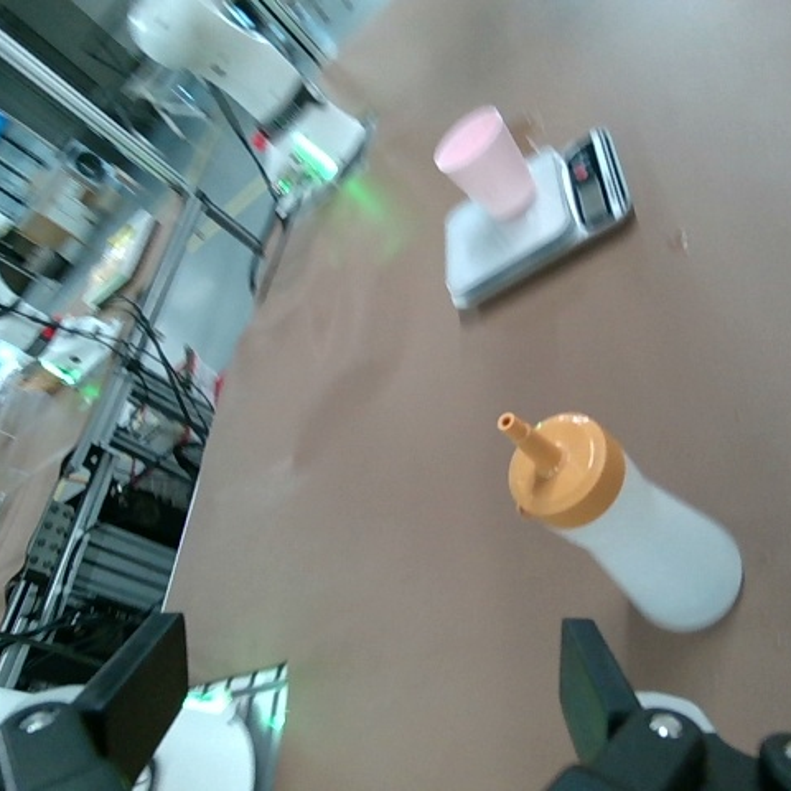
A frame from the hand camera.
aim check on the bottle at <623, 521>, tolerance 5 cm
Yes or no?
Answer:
no
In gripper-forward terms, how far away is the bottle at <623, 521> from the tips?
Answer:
5.4 in
